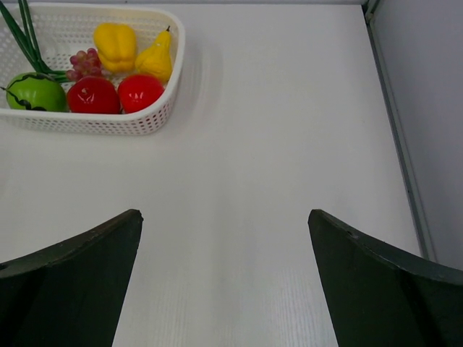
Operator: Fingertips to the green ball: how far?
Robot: 445 mm
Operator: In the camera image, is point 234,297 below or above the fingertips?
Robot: below
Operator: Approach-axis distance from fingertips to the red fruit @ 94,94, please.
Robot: 287 mm
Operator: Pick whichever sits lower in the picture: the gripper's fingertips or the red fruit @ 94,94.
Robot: the gripper's fingertips
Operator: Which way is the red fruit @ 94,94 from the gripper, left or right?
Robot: left
